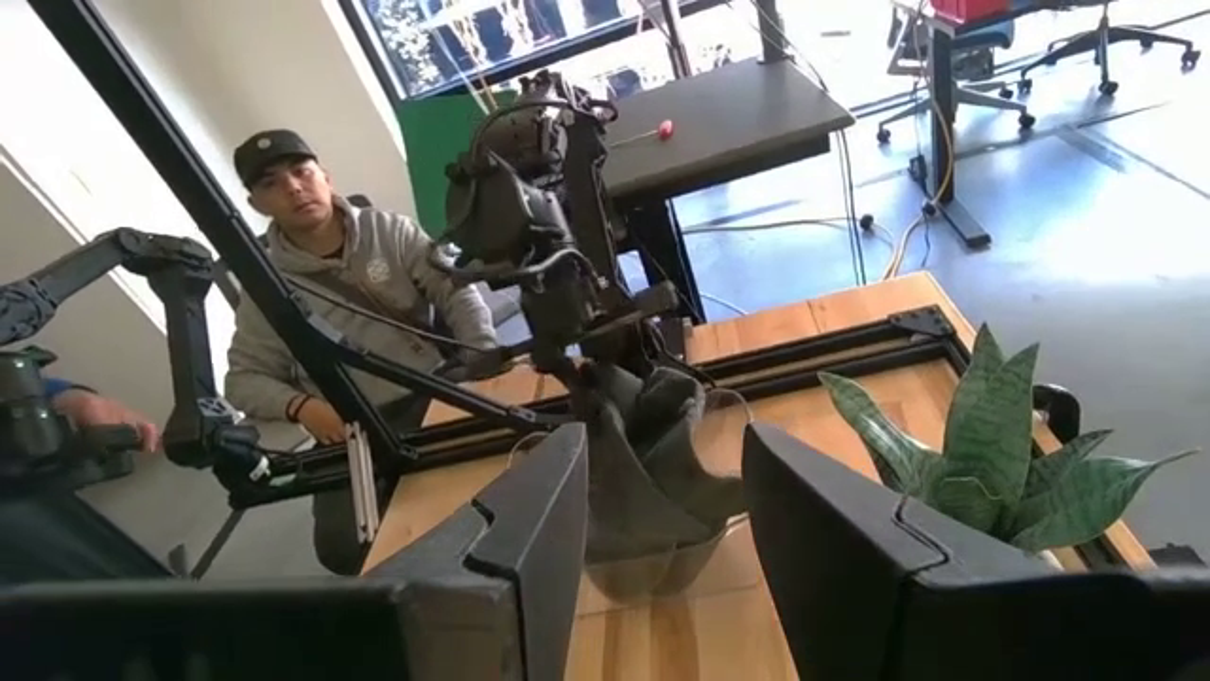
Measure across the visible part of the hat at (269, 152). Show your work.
Real size ≈ 17.2 cm
Endpoints: (235, 168), (300, 139)
Apparent size = √((300 - 235)² + (168 - 139)²) = 71 px
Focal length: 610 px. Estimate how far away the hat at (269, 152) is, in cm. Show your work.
Depth = focal length × real size / apparent size = 610 × 17.2 / 71 = 147.8 cm
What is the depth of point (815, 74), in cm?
131.3
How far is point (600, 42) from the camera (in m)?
3.691
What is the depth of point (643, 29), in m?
3.656
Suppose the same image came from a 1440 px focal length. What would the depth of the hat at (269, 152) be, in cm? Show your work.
Depth = focal length × real size / apparent size = 1440 × 17.2 / 71 = 348.8 cm
